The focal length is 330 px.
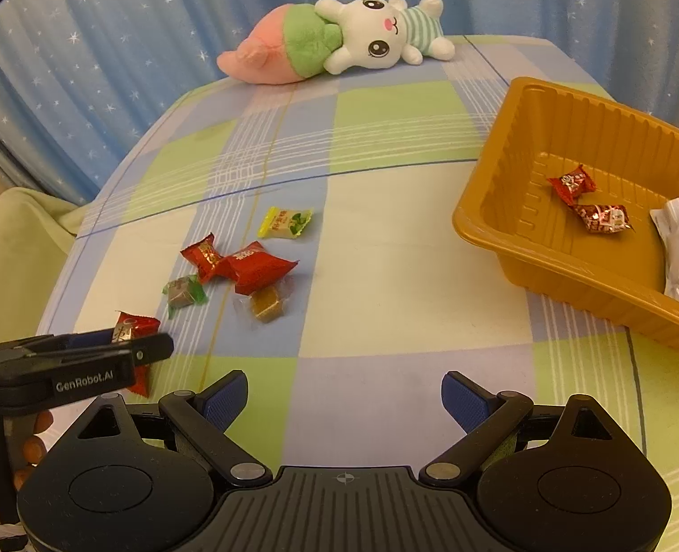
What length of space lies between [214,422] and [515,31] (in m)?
0.763

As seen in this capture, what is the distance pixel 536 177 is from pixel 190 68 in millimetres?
778

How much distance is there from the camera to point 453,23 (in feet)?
1.724

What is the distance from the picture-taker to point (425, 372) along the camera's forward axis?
0.602ft

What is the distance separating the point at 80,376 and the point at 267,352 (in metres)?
0.124

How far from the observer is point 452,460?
0.191 ft

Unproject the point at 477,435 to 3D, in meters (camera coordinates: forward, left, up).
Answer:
(0.067, -0.032, -0.037)

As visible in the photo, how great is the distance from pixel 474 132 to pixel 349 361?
0.250 meters

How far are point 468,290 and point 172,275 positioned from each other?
0.254m

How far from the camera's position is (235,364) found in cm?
21.9

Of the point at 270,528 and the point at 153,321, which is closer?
the point at 270,528

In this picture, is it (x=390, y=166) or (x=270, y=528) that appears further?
(x=390, y=166)

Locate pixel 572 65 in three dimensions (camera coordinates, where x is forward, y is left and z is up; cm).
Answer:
(35.1, -36.0, 33.8)

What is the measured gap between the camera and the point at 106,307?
0.295 meters

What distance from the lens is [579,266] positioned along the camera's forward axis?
12.3 centimetres

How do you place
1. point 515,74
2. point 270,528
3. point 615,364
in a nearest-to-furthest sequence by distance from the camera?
point 270,528 → point 615,364 → point 515,74

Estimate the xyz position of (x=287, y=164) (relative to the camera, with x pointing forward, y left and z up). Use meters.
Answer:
(0.333, 0.054, 0.116)

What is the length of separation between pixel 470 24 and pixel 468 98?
0.375 meters

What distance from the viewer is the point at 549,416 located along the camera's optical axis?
7.5 cm

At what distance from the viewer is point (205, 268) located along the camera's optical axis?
0.859ft

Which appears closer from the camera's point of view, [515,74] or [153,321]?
[153,321]

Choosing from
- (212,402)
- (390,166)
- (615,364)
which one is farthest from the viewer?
(390,166)

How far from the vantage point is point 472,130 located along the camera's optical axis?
29.5 centimetres
